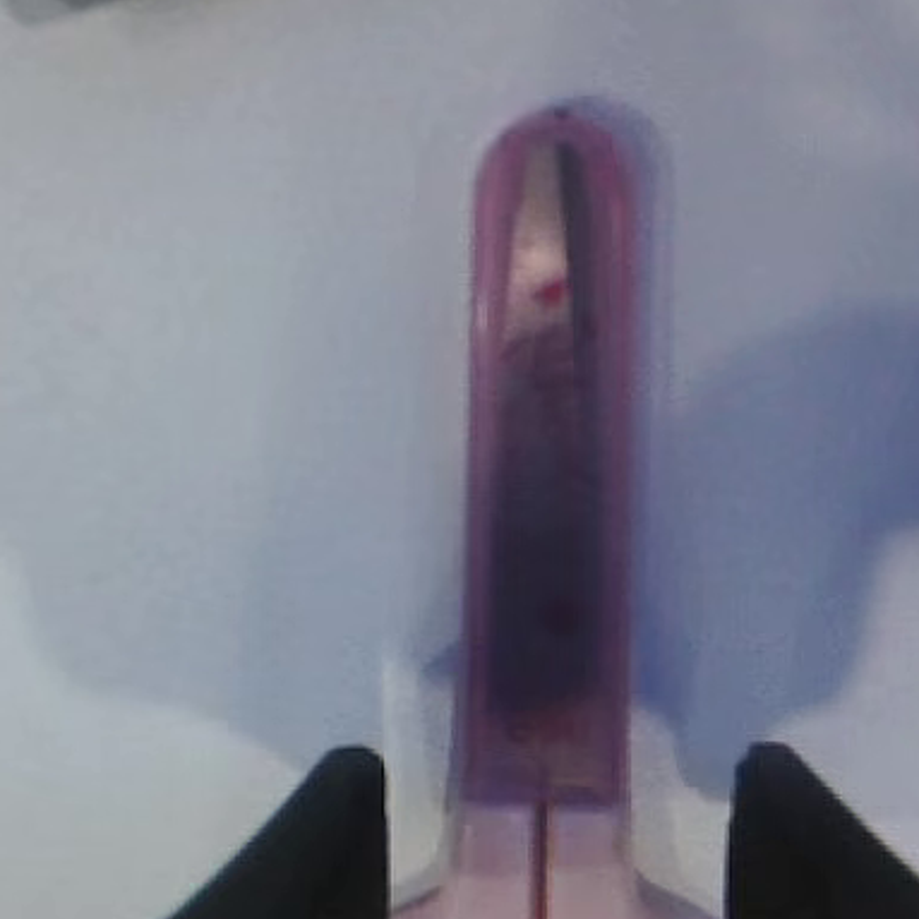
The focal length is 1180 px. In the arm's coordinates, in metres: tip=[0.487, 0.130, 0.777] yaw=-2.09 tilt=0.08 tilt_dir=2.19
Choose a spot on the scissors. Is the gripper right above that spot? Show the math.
Scissors: pixel (543, 903)
Going straight down, the gripper lands at: (560, 782)
Offset right in the image: about -0.002 m
Offset up in the image: about -0.019 m
Image right, in the arm's axes = (cos(yaw), sin(yaw)) = (cos(-2.09), sin(-2.09)) = (-0.496, -0.868)
Image up, in the arm's axes = (-sin(yaw), cos(yaw)) = (0.868, -0.496)
Move = offset right * image right + offset up * image up = -0.002 * (-0.496, -0.868) + (-0.019) * (0.868, -0.496) = (-0.015, 0.011) m
Target = tip + move = (0.487, 0.130) + (-0.015, 0.011) = (0.472, 0.141) m
Length of the move = sqrt((-0.015)^2 + 0.011^2) = 0.019 m
Lined up (within 0.02 m)? 0.019 < 0.02, so yes
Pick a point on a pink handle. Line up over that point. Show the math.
Pink handle: pixel (473, 917)
Going straight down, the gripper lands at: (560, 782)
Offset right in the image: about -0.010 m
Offset up in the image: about -0.022 m
Image right, in the arm's axes = (cos(yaw), sin(yaw)) = (cos(-2.09), sin(-2.09)) = (-0.496, -0.868)
Image up, in the arm's axes = (-sin(yaw), cos(yaw)) = (0.868, -0.496)
Move = offset right * image right + offset up * image up = -0.010 * (-0.496, -0.868) + (-0.022) * (0.868, -0.496) = (-0.014, 0.020) m
Target = tip + move = (0.487, 0.130) + (-0.014, 0.020) = (0.473, 0.150) m
Length of the move = sqrt((-0.014)^2 + 0.020^2) = 0.024 m
Already lined up (within 0.02 m)? 0.024 >= 0.02, so no
